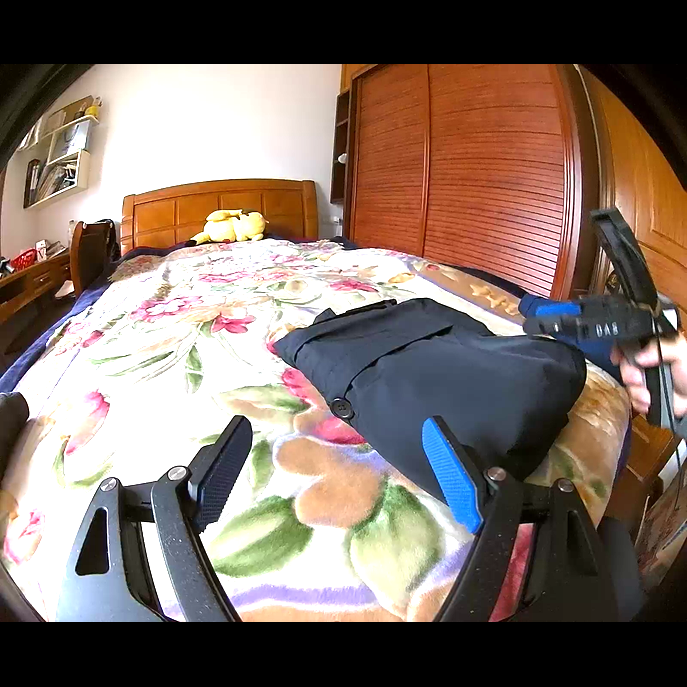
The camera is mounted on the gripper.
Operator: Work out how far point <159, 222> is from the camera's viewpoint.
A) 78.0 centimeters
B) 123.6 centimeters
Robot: B)
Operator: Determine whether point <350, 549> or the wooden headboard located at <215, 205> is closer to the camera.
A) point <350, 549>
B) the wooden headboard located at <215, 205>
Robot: A)
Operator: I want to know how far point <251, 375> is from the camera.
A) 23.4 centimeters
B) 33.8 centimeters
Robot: B)
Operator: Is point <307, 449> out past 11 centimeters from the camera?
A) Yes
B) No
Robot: A)
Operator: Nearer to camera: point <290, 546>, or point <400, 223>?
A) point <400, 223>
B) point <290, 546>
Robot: B)
